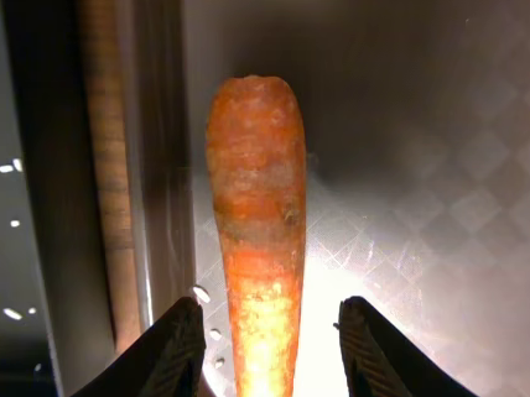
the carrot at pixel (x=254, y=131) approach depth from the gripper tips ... 0.9 inches
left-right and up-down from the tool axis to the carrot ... 0.1 inches left, 1.5 inches up
